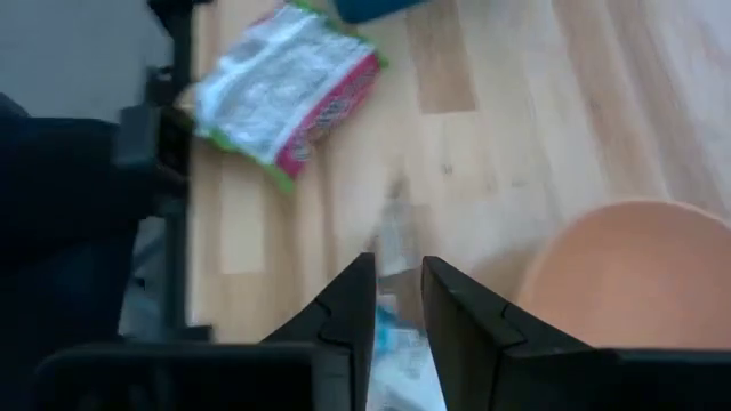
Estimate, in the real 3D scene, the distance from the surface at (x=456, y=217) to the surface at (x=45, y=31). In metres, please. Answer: 1.784 m
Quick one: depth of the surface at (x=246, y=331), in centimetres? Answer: 25.4 cm
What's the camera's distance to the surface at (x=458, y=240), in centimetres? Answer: 27.2 cm
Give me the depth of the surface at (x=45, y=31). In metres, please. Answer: 1.360 m
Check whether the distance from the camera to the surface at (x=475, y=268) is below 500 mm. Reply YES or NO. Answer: YES
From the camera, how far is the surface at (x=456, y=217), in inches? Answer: 10.9 in
